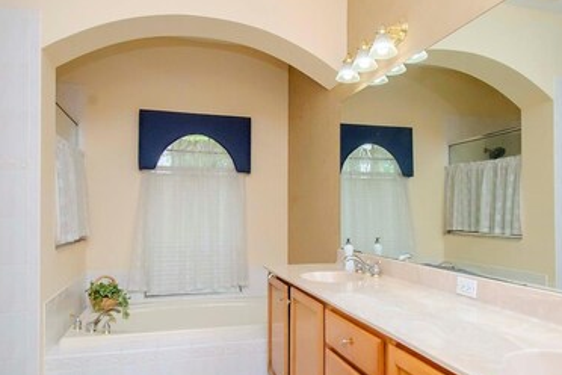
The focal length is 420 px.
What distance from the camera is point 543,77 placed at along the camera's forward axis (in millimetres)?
1476

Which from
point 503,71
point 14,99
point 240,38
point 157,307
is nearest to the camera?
point 503,71

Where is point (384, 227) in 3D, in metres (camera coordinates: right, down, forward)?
(0.63, 0.24, 2.47)

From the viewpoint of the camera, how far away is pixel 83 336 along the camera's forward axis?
9.08 feet

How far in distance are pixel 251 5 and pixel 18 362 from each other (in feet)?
8.35

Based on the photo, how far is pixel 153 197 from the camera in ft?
12.8

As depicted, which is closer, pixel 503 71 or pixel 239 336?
pixel 503 71

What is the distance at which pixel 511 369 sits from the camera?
892 millimetres

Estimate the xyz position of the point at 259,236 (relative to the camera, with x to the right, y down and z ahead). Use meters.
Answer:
(-0.20, 0.49, 4.14)

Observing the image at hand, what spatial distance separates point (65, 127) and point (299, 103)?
1921 mm

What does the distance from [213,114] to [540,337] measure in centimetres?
345

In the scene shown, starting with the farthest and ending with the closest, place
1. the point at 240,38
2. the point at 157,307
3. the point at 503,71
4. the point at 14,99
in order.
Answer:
the point at 157,307 > the point at 240,38 > the point at 14,99 > the point at 503,71

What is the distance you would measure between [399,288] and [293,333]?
0.61 meters

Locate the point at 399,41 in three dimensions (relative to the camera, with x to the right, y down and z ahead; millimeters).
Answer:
(660, -796, 2310)

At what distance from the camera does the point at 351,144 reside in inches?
110

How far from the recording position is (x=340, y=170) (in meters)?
2.84

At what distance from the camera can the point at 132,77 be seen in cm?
395

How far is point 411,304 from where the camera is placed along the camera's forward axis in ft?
5.17

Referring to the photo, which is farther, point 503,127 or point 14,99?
point 14,99

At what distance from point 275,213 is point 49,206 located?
204cm

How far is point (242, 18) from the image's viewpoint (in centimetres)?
281

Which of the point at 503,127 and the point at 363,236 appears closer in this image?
the point at 503,127

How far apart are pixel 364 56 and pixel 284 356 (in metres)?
1.78
